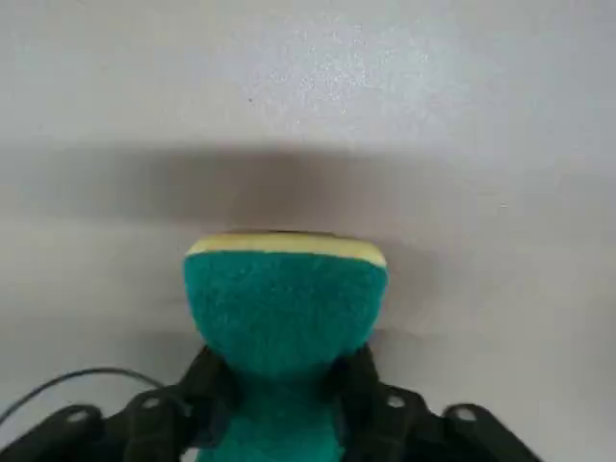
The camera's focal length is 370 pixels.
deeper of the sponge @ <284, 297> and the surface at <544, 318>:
surface at <544, 318>
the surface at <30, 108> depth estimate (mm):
136
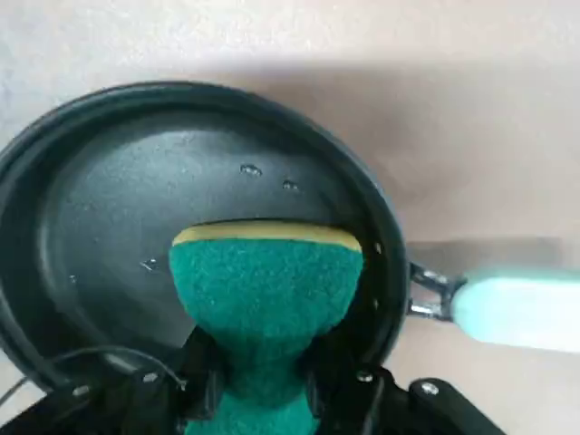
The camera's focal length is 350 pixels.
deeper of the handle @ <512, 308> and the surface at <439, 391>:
handle @ <512, 308>
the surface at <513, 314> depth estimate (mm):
123
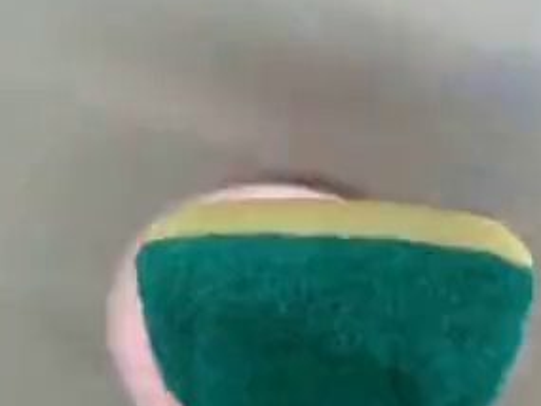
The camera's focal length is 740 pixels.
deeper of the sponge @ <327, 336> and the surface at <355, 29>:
surface at <355, 29>
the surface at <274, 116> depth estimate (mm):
336
